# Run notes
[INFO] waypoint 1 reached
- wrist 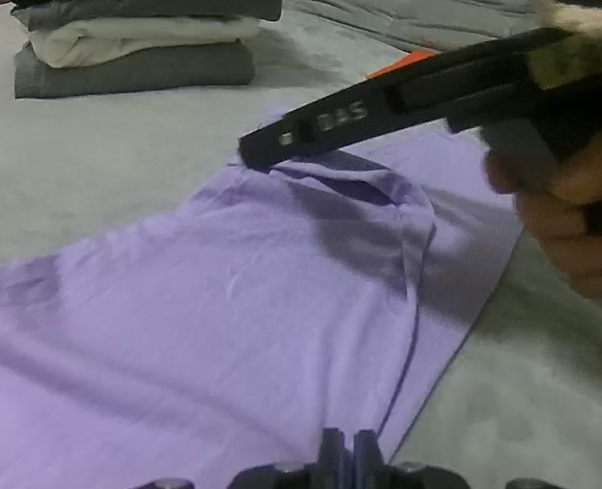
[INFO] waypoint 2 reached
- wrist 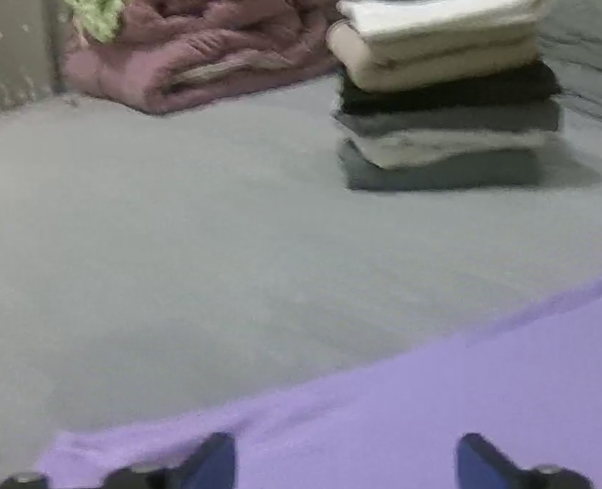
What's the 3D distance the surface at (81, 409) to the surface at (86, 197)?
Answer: 14.6 in
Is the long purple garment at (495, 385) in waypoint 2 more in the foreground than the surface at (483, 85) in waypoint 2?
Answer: yes
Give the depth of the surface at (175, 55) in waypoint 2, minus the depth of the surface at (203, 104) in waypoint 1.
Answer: 21.4 in
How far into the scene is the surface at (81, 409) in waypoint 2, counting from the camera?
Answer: 10.7 in
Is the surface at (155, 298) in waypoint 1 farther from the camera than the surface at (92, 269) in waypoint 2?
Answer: no
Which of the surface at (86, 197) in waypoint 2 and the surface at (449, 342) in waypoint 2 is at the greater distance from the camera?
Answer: the surface at (86, 197) in waypoint 2
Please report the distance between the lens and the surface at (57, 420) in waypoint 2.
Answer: 10.4 in
